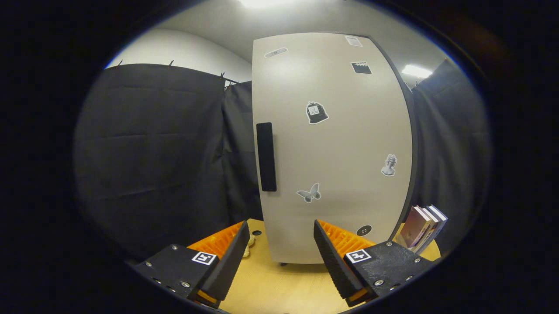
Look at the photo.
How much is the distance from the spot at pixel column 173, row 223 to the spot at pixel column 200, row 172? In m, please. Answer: approximately 0.45 m
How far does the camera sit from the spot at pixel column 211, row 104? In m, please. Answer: approximately 0.98 m
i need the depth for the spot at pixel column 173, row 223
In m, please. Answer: approximately 0.61 m
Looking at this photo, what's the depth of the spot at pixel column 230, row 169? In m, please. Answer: approximately 0.97 m
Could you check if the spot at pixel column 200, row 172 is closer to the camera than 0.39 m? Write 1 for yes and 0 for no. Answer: 0
